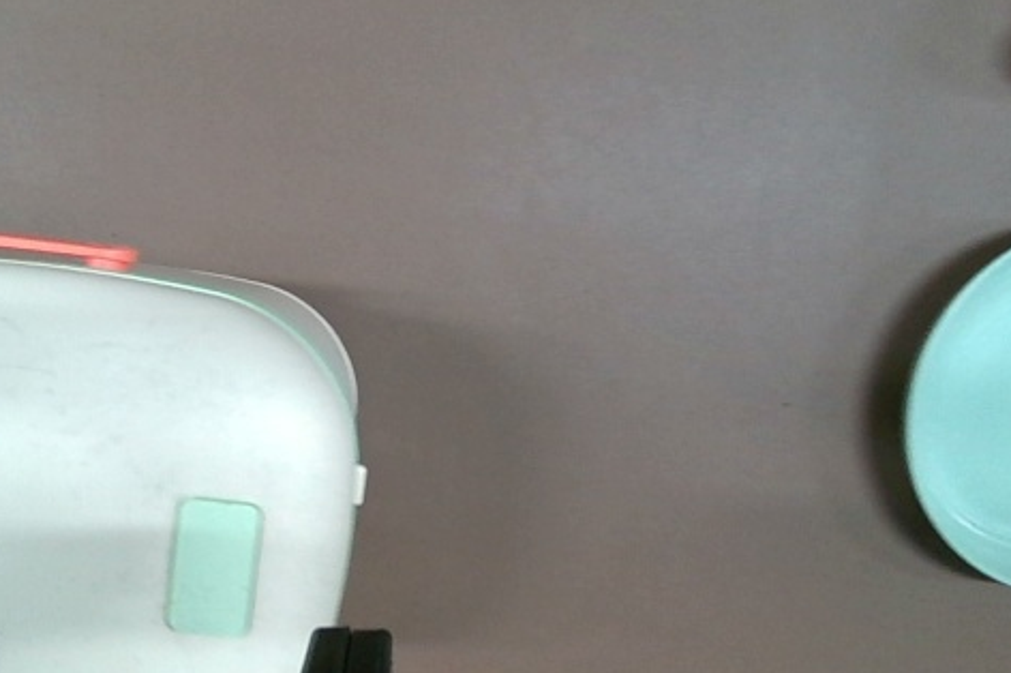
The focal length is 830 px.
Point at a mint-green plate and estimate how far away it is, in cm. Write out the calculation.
Position in the image: (997, 389)
Opposite edges: (996, 260), (996, 577)
Apparent span = 577 - 260 = 317 px
True span: about 16.8 cm
Depth = focal length * true span / apparent span = 830 * 16.8 / 317 = 44.0 cm
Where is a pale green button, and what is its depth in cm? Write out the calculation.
Position in the image: (217, 545)
Opposite edges: (207, 633), (221, 501)
Apparent span = sqrt((221 - 207)^2 + (633 - 501)^2) = 133 px
True span: about 4.2 cm
Depth = focal length * true span / apparent span = 830 * 4.2 / 133 = 26.2 cm
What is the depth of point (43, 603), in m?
0.250
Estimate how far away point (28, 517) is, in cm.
24.5
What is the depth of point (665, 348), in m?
0.430
